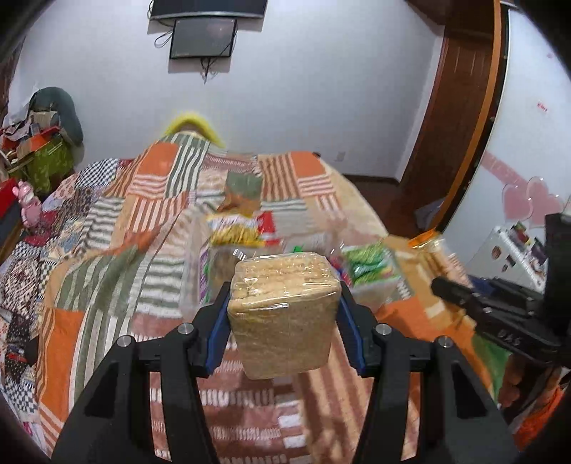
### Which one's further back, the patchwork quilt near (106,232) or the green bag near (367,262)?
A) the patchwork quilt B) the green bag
A

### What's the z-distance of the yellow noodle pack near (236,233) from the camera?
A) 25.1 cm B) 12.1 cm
A

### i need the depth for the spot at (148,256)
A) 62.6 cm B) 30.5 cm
B

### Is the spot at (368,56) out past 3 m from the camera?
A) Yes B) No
B

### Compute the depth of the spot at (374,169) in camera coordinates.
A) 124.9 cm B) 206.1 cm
B

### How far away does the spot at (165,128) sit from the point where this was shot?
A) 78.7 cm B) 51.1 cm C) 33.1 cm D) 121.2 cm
D

